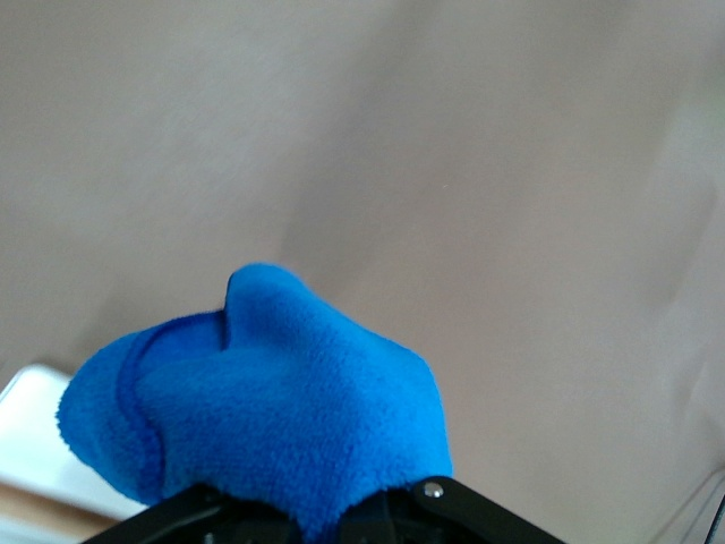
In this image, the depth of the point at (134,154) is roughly 0.316 metres.
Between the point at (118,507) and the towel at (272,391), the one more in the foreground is the towel at (272,391).
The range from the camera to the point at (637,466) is 0.554 metres.
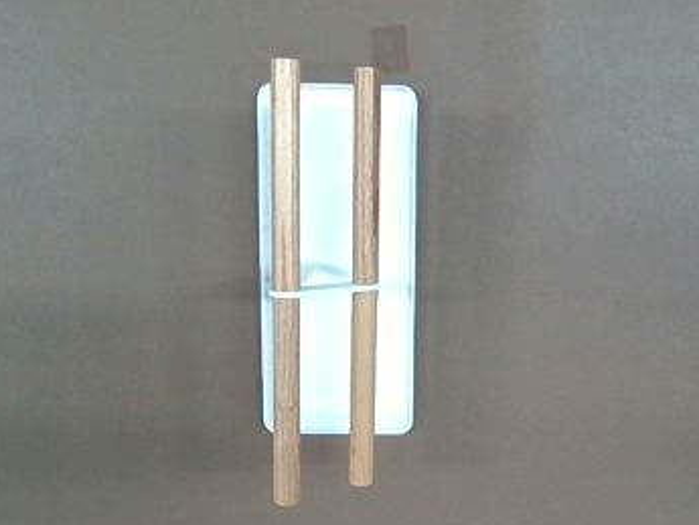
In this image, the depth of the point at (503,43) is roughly 0.530 metres.
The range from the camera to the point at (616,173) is 0.534 metres.
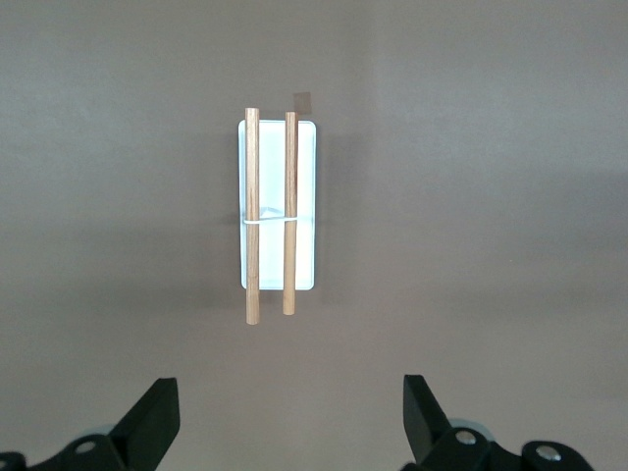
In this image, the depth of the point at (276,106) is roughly 0.520 metres.
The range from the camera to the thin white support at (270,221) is 0.448 metres.
